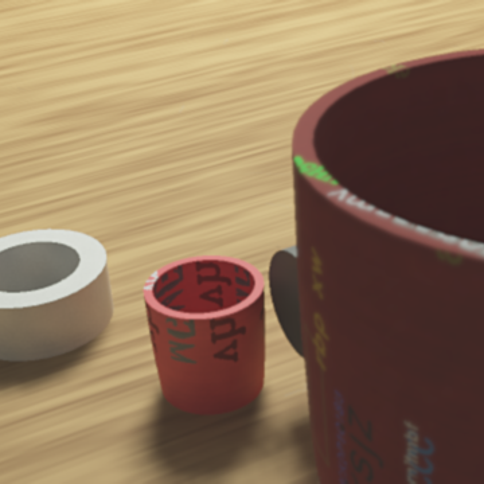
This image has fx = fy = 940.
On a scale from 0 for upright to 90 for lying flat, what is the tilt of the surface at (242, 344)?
2°.
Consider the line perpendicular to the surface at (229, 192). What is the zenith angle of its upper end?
0°.
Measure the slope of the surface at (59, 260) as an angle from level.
90°.
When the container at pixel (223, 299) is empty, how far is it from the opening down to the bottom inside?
24 millimetres.
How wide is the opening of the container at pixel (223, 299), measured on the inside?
28 millimetres.
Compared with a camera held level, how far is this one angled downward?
29°.
